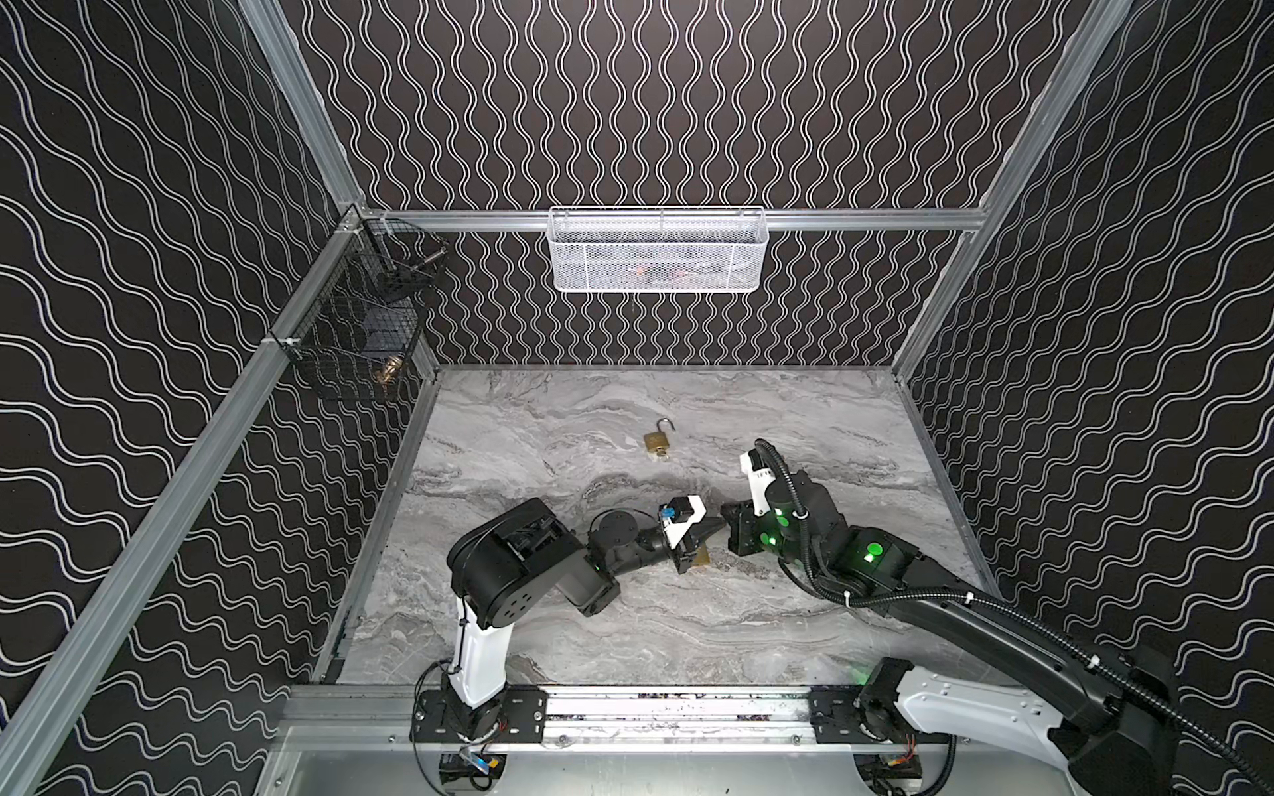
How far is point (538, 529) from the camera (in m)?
0.590
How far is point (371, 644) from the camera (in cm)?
82.9
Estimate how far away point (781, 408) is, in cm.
115.5
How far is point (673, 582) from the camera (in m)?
0.893
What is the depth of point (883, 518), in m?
0.981
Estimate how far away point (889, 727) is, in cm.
65.2
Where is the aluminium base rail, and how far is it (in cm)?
(582, 724), 76.0 cm
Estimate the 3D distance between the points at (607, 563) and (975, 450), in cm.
77.7
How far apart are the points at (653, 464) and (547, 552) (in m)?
0.542
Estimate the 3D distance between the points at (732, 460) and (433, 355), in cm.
77.7
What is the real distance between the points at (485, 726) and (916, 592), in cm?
57.0
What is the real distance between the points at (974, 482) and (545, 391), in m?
0.939
